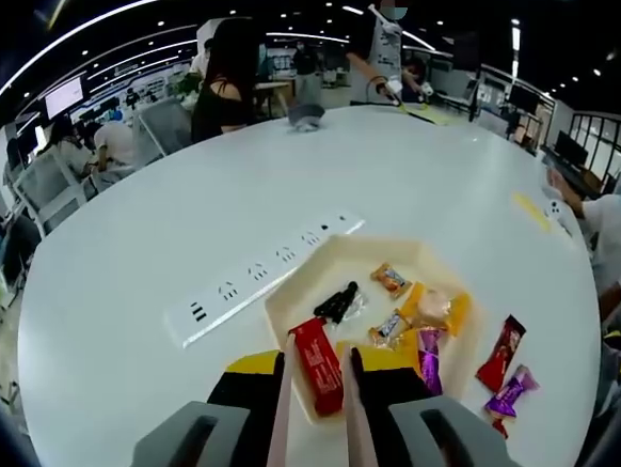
### What depth does the camera see the glossy red flat packet @ x=317, y=380 at? Tell me briefly.
147 mm from the camera.

### Say which is more distant from the camera: the spot at x=473, y=124 or the cream angular tray @ x=297, y=304. Tell me briefly.
The spot at x=473, y=124, I'd say.

### Tell me: the smooth white table @ x=414, y=186 or the spot at x=300, y=401, which is nearer the camera? Tell me briefly.
The spot at x=300, y=401, it seems.

### I want to know how far the spot at x=201, y=108 is from the camera. Tell me briefly.
Around 654 mm.

### For the spot at x=472, y=223 and the spot at x=361, y=317, whose distance to the camera is larger? Tell me briefly.
The spot at x=472, y=223 is farther.

